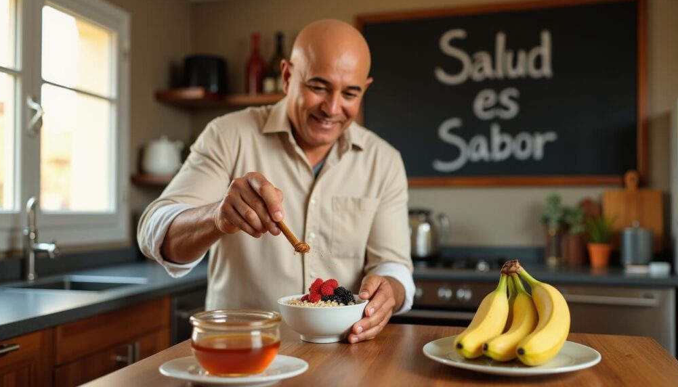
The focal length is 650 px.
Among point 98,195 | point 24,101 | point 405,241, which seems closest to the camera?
point 405,241

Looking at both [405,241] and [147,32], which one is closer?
[405,241]

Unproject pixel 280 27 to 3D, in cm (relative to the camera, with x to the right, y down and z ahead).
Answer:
(-35, -99, 383)

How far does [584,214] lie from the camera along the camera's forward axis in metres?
3.33

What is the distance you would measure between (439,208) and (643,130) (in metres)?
1.10

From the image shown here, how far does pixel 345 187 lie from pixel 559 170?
1908 mm

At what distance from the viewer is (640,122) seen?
325cm

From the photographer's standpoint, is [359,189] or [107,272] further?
[107,272]

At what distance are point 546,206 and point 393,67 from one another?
3.71 feet

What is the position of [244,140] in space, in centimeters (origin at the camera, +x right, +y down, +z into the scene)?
(-27, -15, 185)

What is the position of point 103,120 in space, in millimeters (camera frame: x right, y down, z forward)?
(-1178, -367, 3221)

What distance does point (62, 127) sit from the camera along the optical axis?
295cm

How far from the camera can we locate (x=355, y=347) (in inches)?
48.3

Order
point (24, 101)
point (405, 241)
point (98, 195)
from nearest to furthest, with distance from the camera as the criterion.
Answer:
point (405, 241), point (24, 101), point (98, 195)

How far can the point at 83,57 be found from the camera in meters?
3.09

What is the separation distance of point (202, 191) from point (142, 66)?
206cm

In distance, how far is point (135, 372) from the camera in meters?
1.03

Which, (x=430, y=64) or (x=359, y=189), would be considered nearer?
(x=359, y=189)

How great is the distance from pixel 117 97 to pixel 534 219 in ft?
7.43

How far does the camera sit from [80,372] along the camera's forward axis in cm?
206

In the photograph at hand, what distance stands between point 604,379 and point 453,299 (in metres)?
1.95

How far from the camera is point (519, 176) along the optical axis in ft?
11.3

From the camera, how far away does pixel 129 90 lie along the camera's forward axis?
335cm
